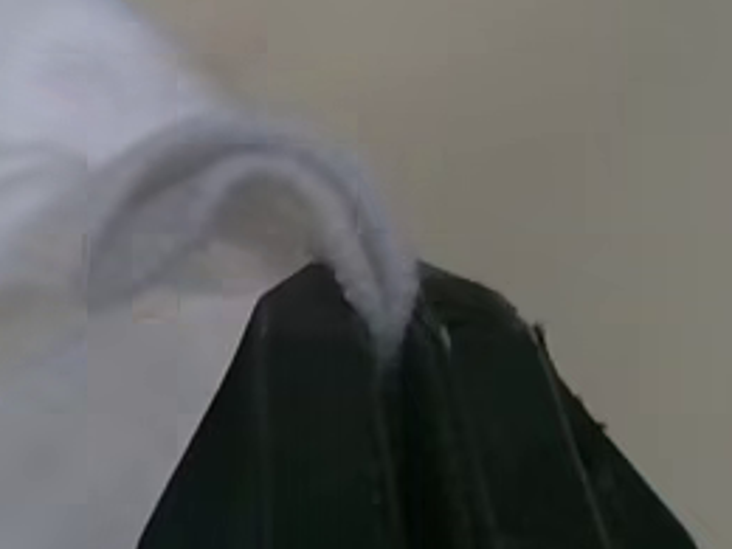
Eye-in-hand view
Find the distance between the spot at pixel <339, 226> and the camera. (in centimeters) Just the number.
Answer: 8
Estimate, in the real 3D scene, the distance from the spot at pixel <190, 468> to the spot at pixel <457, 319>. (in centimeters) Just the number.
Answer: 2
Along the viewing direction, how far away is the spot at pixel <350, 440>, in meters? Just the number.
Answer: 0.07
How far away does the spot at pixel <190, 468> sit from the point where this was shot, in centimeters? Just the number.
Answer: 7
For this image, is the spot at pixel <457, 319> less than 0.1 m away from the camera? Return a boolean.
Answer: true
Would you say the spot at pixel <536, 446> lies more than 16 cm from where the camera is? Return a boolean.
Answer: false
